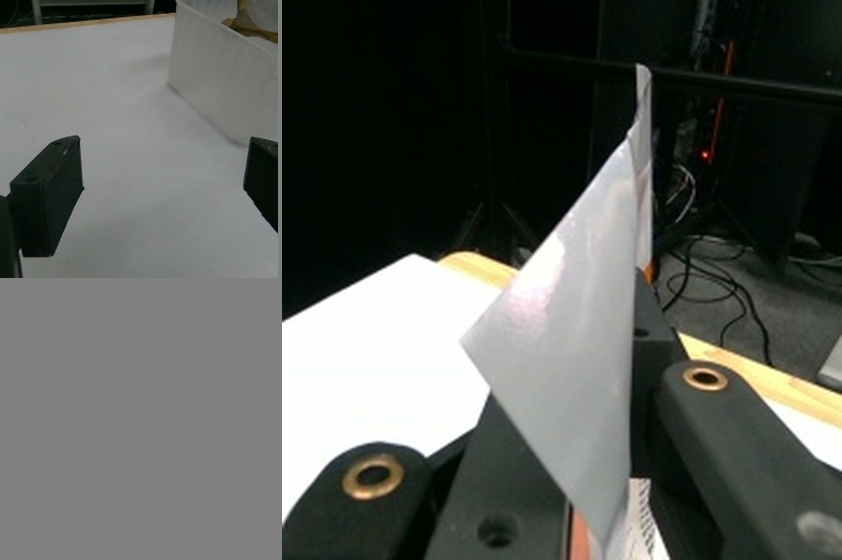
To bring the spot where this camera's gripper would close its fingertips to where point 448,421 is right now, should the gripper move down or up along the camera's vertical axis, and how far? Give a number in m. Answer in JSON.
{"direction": "down", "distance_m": 0.099}

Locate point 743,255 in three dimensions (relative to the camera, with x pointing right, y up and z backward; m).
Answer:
(0.678, 0.092, -1.924)

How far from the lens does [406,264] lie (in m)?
0.57

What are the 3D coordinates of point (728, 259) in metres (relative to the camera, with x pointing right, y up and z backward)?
(0.615, 0.073, -1.891)

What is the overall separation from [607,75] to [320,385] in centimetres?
93.4

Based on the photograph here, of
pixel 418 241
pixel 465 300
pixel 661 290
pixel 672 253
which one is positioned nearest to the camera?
pixel 465 300

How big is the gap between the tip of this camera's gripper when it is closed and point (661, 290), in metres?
1.63

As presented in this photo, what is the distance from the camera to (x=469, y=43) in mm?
1226

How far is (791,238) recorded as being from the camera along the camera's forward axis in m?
1.52

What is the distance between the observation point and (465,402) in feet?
1.29

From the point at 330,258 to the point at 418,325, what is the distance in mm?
741

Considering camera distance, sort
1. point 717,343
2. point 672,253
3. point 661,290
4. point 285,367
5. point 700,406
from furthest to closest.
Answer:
point 672,253
point 661,290
point 717,343
point 285,367
point 700,406

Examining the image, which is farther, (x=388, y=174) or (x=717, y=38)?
(x=717, y=38)

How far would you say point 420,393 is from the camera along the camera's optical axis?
40.1 centimetres

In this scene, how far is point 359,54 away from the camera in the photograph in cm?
102.5

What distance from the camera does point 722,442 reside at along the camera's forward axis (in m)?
0.06

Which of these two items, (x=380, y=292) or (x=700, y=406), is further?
(x=380, y=292)

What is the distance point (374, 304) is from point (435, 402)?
0.16 m

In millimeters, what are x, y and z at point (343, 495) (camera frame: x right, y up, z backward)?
(-24, -24, -55)

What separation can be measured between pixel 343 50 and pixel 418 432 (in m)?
0.90

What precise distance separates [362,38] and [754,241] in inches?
51.80

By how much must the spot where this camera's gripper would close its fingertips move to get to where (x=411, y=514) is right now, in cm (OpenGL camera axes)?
(-2.1, -1.8, 5.9)

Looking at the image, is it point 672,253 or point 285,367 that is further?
point 672,253

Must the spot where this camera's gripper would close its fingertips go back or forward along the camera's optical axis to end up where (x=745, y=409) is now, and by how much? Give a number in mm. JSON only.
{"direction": "back", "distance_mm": 46}

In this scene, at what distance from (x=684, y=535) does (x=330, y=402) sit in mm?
384

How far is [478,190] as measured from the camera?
1.45 meters

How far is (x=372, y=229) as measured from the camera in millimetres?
1183
